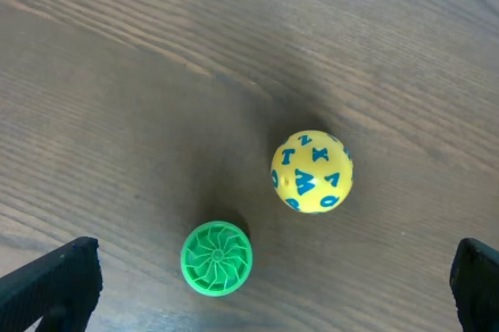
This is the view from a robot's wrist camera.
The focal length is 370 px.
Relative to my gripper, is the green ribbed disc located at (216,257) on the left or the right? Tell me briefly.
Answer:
It's left for the green ribbed disc located at (216,257).
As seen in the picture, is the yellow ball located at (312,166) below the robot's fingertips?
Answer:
No.
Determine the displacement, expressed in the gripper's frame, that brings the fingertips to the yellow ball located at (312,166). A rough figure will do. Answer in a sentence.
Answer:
It's 29 mm right, 69 mm down and 155 mm forward in the gripper's frame.
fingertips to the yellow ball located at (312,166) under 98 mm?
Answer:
no
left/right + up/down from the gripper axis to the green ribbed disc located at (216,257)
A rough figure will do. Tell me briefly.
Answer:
You'd move 39 mm left and 126 mm down.
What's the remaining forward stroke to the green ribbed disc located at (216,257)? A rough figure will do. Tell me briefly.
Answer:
124 mm.
